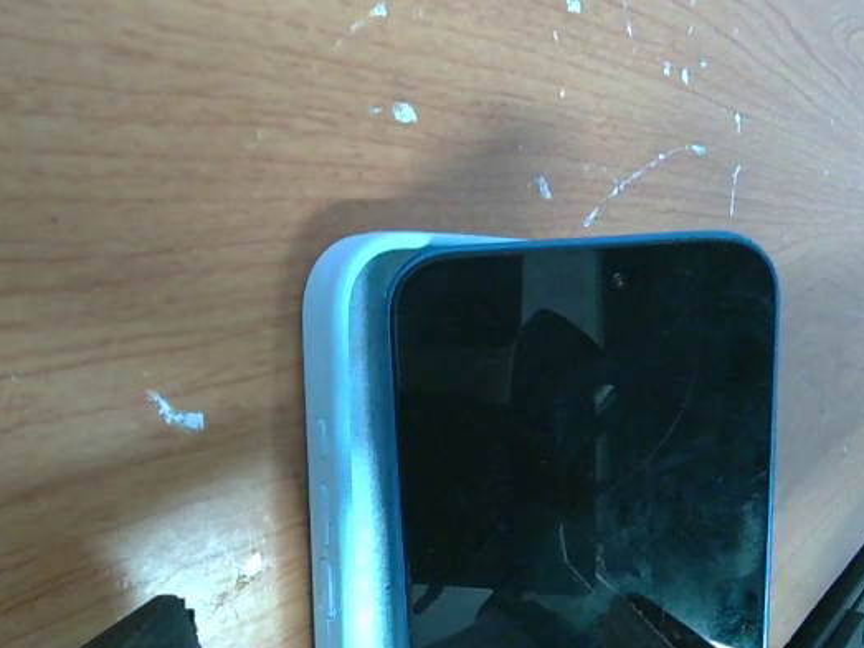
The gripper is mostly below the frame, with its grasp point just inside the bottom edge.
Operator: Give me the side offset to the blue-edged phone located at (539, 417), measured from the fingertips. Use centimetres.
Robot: Right 2.5 centimeters
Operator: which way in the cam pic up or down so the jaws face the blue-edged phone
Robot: Up
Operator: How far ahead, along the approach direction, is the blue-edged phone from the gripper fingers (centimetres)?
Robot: ~3.3 centimeters
